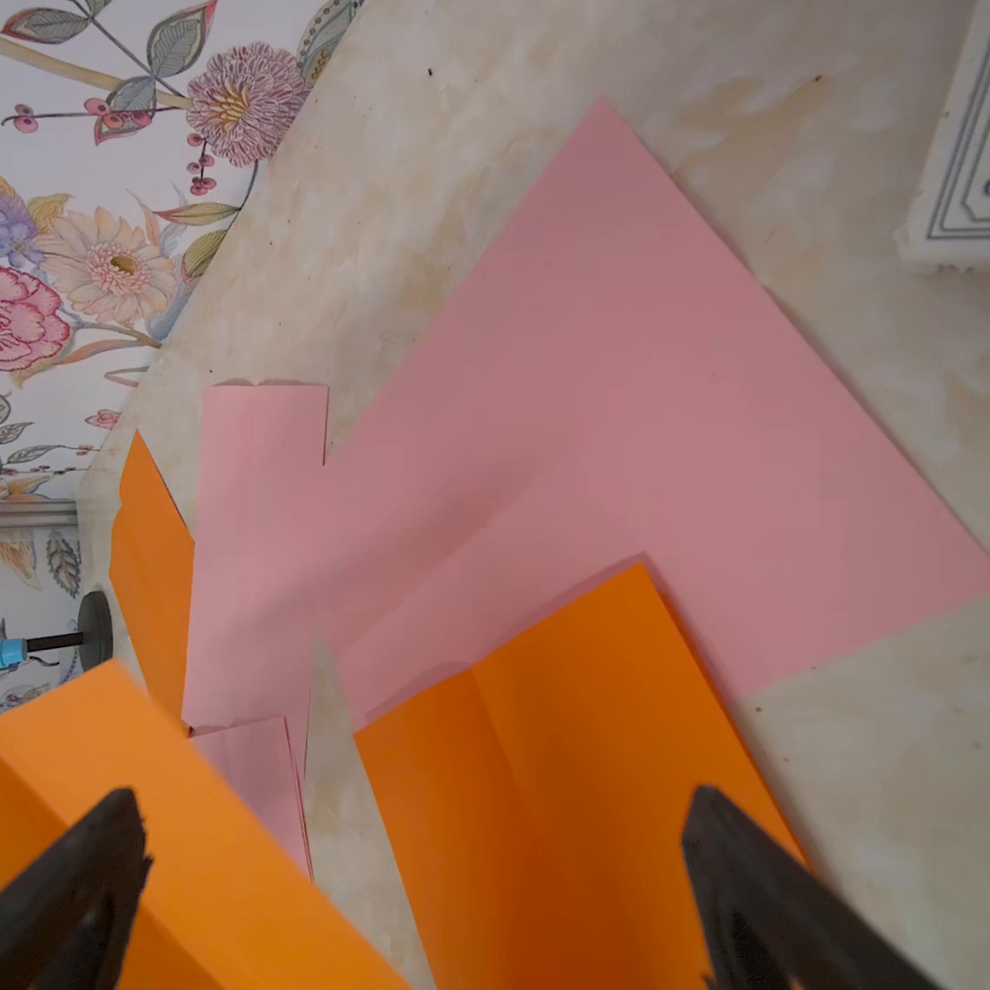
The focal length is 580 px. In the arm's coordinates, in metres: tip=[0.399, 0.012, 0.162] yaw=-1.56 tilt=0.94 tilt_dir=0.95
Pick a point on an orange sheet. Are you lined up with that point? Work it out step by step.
Orange sheet: at (537, 768)
Going straight down, the gripper lands at: (746, 676)
Error right in the picture ≈ -0.083 m
Error up in the picture ≈ -0.052 m
Picture right, in the arm's axes = (cos(yaw), sin(yaw)) = (cos(-1.56), sin(-1.56)) = (0.011, -1.000)
Picture up, in the arm's axes = (-sin(yaw), cos(yaw)) = (1.000, 0.011)
Move = error right × picture right + error up × picture up = -0.083 × (0.011, -1.000) + (-0.052) × (1.000, 0.011) = (-0.053, 0.082) m
Target = tip + move = (0.399, 0.012) + (-0.053, 0.082) = (0.346, 0.094) m
Length of the move = √((-0.053)² + 0.082²) = 0.098 m
Lined up (within 0.02 m)? 0.098 ≥ 0.02, so no
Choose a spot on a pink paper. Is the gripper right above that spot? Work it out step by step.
Pink paper: at (260, 425)
Going straight down, the gripper lands at: (746, 676)
Error right in the picture ≈ -0.345 m
Error up in the picture ≈ 0.117 m
Picture right, in the arm's axes = (cos(yaw), sin(yaw)) = (cos(-1.56), sin(-1.56)) = (0.011, -1.000)
Picture up, in the arm's axes = (-sin(yaw), cos(yaw)) = (1.000, 0.011)
Move = error right × picture right + error up × picture up = -0.345 × (0.011, -1.000) + 0.117 × (1.000, 0.011) = (0.113, 0.346) m
Target = tip + move = (0.399, 0.012) + (0.113, 0.346) = (0.512, 0.358) m
Length of the move = √(0.113² + 0.346²) = 0.364 m
Lined up (within 0.02 m)? 0.364 ≥ 0.02, so no
